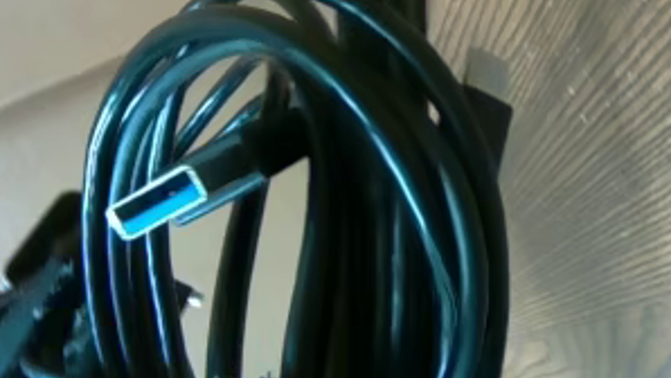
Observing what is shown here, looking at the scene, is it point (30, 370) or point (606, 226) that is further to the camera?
point (606, 226)

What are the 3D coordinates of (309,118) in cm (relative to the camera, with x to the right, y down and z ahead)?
(-0.4, -1.2, 12.0)

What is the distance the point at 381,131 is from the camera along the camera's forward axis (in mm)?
107

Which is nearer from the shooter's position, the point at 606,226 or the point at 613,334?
the point at 606,226

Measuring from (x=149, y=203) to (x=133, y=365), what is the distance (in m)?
0.055

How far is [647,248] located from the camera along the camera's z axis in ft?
0.827

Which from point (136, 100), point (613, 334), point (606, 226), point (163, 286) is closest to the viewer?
point (136, 100)

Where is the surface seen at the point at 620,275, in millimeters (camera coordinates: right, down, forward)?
(118, 36, 289)

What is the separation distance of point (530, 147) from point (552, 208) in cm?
3.2

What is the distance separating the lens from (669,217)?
22.6 centimetres

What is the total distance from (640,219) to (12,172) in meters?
0.891

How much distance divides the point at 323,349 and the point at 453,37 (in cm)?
22.3

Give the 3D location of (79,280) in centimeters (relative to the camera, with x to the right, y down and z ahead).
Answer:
(-5.7, 2.0, 18.1)

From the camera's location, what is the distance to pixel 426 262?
0.110 m

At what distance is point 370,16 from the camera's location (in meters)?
0.111

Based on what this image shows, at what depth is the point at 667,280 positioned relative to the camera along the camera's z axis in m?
0.250

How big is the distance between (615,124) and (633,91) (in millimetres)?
22

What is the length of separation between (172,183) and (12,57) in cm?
80.9

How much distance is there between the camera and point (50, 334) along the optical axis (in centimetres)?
18.3

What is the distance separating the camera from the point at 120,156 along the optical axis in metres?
0.149

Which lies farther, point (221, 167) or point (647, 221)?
point (647, 221)

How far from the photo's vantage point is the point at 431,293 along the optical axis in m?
0.112

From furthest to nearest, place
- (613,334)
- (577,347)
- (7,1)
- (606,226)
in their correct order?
(7,1) → (577,347) → (613,334) → (606,226)
